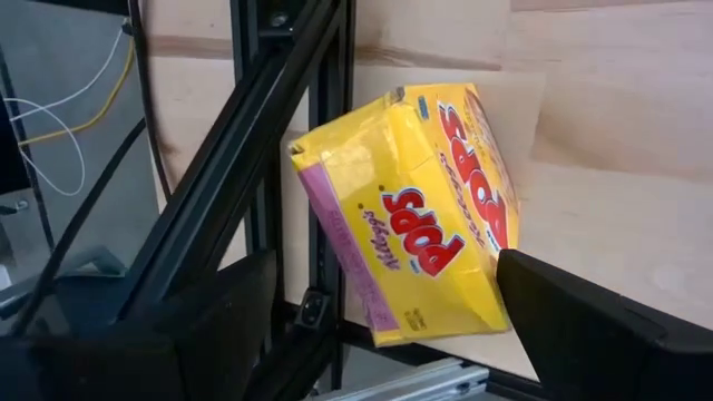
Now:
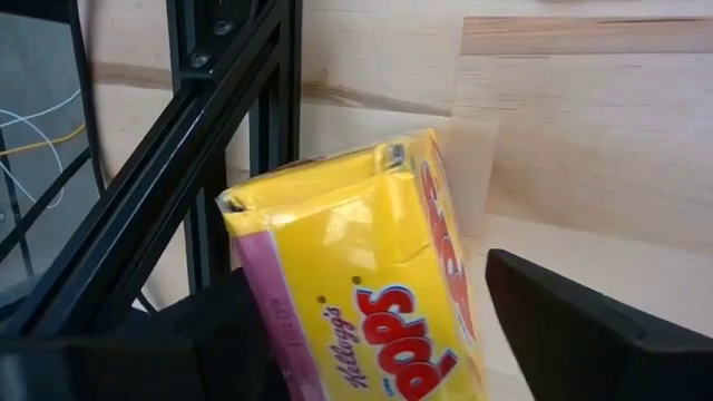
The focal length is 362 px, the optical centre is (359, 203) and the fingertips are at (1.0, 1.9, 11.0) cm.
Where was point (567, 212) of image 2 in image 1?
[611, 156]
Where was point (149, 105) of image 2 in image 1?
[205, 74]
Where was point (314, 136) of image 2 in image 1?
[366, 94]
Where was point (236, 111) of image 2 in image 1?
[308, 70]
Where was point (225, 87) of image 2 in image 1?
[302, 44]
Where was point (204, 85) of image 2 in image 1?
[280, 45]
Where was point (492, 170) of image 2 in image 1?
[539, 120]
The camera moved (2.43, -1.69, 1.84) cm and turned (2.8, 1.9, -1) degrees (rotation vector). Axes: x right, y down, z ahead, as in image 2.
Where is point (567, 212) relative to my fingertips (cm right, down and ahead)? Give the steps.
Match in image 1: (611, 156)
Lens distortion: small
With the camera's turn undone = (611, 156) rotated by (-2.8, -1.9, 1) degrees = (593, 179)
Disparity in y = 179 - 212 = -33 px
Pixels from centre = 179 - 203 = -24 px
Depth = (focal length × move down - pixels from centre × move ahead) / disparity = (362 × (-1.69) - (-24) × 1.84) / (-33) = (-611.78 - (-44.16)) / (-33) = -567.62 / (-33) = 17.2 cm
Right of the camera = (x - centre x) × depth / focal length = (567 - 359) × 17.2 / 362 = 9.9 cm
Down from the camera = (y - centre y) × depth / focal length = (212 - 203) × 17.2 / 362 = 0.4 cm
Offset = (right, down, depth) - fingertips = (9.9, 0.4, 17.2) - (1.0, 1.9, 11.0) = (8.9, -1.5, 6.2) cm
Would the fingertips close on that exact spot? no
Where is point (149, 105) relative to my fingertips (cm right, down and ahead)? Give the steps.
Match in image 1: (205, 74)
Lens distortion: small
With the camera's turn undone = (205, 74) rotated by (-2.8, -1.9, 1) degrees = (195, 89)
Disparity in x = 195 - 149 = 46 px
Pixels from centre = 195 - 359 = -164 px
Depth = (focal length × move right - pixels from centre × move ahead) / disparity = (362 × 2.43 - (-164) × 1.84) / 46 = (879.66 - (-301.76)) / 46 = 1181.42 / 46 = 25.7 cm
Right of the camera ≈ -15.0 cm
Down from the camera ≈ -7.1 cm
Offset = (right, down, depth) - fingertips = (-15.0, -7.1, 25.7) - (1.0, 1.9, 11.0) = (-16.0, -9.0, 14.7) cm
Would the fingertips close on that exact spot? no
